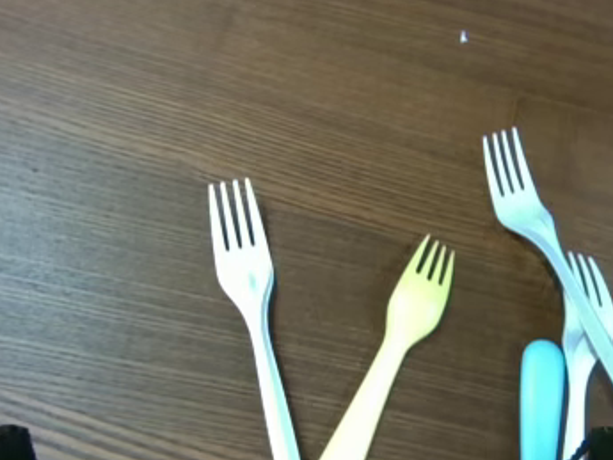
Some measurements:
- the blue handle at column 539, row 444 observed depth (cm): 26.4
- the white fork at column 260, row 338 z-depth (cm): 26.3
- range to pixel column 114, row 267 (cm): 27.2
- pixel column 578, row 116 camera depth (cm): 32.3
